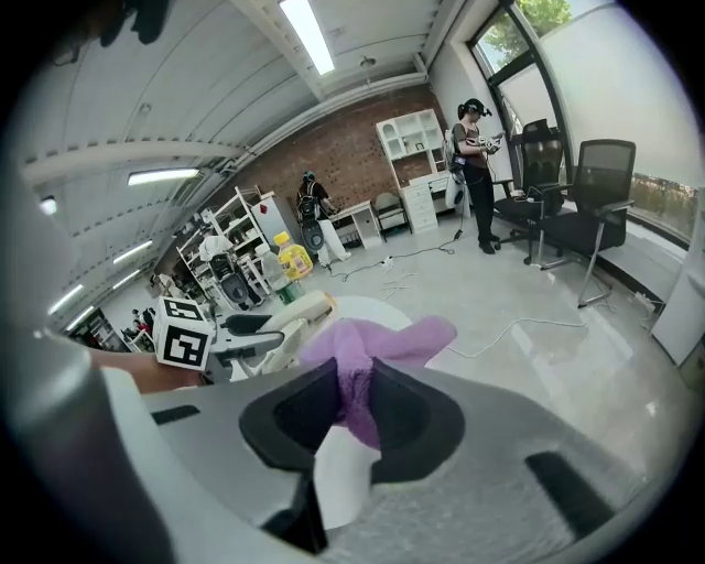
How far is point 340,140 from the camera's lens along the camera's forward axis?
8.290ft

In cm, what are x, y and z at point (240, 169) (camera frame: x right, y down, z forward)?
(-248.0, -242.4, 282.0)

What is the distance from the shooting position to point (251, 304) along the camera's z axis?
2615 mm

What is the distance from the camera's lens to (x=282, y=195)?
3.146m

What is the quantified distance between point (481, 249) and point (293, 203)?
11.198 ft

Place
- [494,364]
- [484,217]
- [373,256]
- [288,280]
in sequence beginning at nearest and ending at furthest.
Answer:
1. [288,280]
2. [494,364]
3. [484,217]
4. [373,256]

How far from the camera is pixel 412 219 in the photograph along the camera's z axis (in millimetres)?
2525

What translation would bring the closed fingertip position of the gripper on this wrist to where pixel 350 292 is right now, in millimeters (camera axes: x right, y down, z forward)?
(-27, 94, 1752)

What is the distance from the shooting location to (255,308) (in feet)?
8.340

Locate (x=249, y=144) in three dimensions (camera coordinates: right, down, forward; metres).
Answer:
(-2.228, -2.880, 2.609)

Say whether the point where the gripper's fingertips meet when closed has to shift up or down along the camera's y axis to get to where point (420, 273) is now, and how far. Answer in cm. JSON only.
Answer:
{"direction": "up", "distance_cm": 11.2}

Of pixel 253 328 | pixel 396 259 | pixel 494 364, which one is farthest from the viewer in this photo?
pixel 396 259

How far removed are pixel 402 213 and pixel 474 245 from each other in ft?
5.066

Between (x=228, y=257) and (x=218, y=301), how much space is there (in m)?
2.552

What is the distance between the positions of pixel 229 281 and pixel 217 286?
648mm

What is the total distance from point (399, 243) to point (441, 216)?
1.287 m

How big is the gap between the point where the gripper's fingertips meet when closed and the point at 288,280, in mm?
326

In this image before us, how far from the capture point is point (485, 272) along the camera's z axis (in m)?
1.236

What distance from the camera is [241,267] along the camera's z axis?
2603 millimetres

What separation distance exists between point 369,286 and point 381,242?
53.22 inches

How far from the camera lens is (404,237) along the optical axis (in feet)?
8.871

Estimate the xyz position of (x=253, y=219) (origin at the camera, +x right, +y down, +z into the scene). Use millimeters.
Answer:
(-1912, -1145, 2797)

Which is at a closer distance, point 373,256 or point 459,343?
point 459,343

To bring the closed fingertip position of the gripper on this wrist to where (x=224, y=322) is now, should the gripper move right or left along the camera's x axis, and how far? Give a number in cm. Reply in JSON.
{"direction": "left", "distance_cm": 20.7}

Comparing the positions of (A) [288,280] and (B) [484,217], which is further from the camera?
(B) [484,217]

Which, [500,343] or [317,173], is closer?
[500,343]

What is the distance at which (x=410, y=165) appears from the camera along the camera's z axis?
258.6 cm
